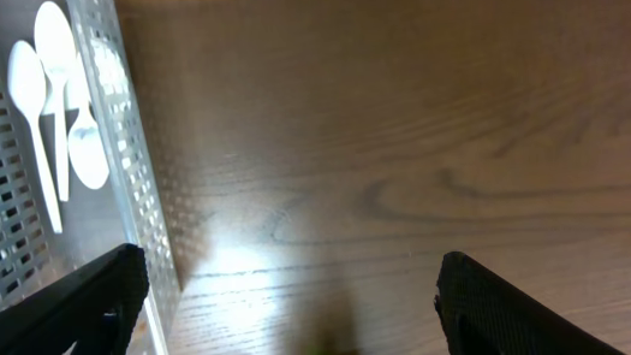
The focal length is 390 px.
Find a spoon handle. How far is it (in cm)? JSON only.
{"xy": [43, 169], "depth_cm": 33.9}
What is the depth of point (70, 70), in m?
0.324
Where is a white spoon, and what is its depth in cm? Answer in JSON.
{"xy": [27, 83], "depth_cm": 32.5}
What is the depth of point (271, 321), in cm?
37.5
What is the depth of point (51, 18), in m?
0.313
